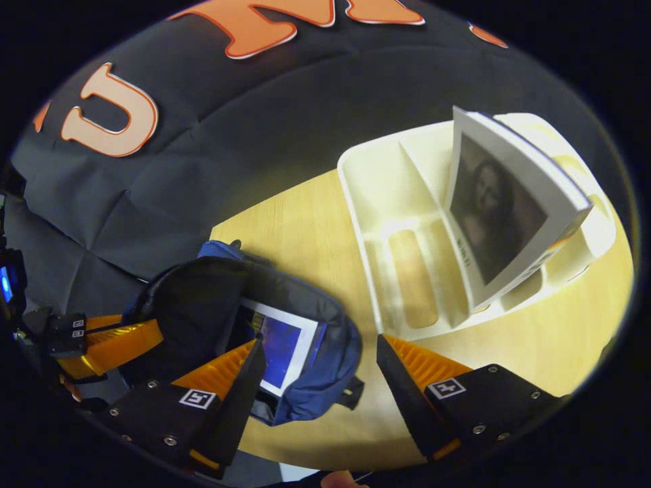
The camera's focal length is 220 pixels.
[request] Please compare the blue-covered book at 281,343 and pixel 189,384 and say which is nearer to the camera.
[reply] That would be pixel 189,384.
[request] Estimate the distance between the camera and the open bag at 326,369.
[reply] Around 0.264 m.
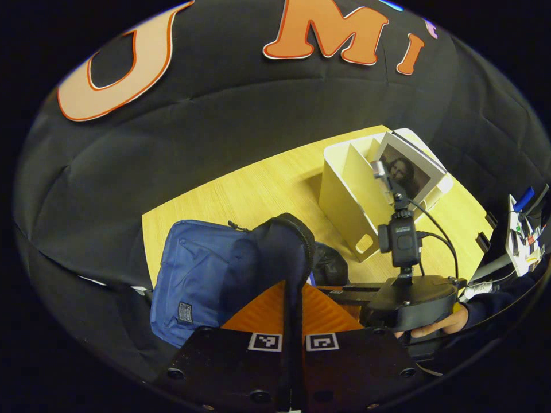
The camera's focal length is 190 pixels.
[request] Please compare the wooden table at 263,190 and the blue schoolbag at 201,275 and say which is nearer to the camera.
[reply] That would be the blue schoolbag.
[request] Estimate the distance between the camera and the pale bookshelf at 347,194.
[reply] Around 0.334 m.
